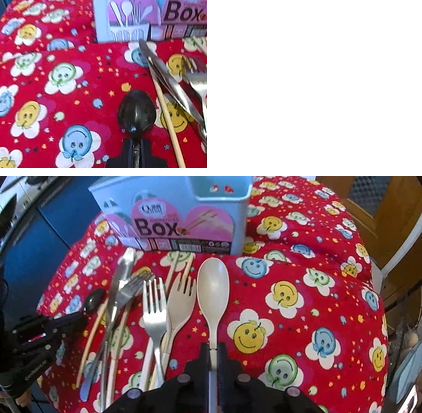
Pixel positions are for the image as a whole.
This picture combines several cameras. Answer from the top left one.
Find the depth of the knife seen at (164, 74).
0.159 m
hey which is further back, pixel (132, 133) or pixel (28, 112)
pixel (28, 112)
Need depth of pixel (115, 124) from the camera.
0.141 m
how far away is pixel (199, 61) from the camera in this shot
0.164 m
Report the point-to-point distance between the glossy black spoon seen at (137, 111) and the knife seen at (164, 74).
0.054 m
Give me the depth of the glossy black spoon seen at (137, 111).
0.129 m
